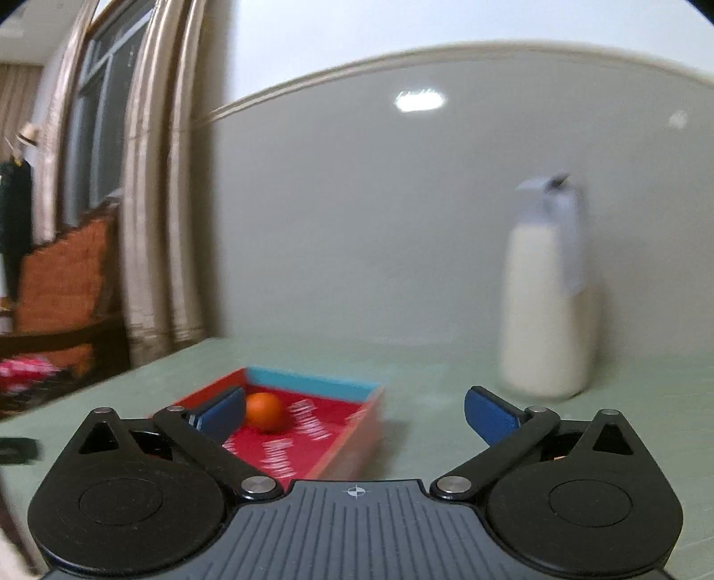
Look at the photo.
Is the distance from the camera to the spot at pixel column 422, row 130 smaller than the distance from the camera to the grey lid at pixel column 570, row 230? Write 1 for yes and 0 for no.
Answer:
0
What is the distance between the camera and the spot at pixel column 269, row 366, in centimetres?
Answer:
Depth: 53.8 cm.
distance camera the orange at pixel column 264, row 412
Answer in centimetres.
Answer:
I'd say 32.8 cm.
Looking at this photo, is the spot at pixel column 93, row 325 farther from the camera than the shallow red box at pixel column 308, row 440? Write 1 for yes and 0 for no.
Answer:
1
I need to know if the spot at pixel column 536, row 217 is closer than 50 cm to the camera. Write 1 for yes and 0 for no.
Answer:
1
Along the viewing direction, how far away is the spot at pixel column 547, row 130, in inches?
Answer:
Estimated at 16.5 in.
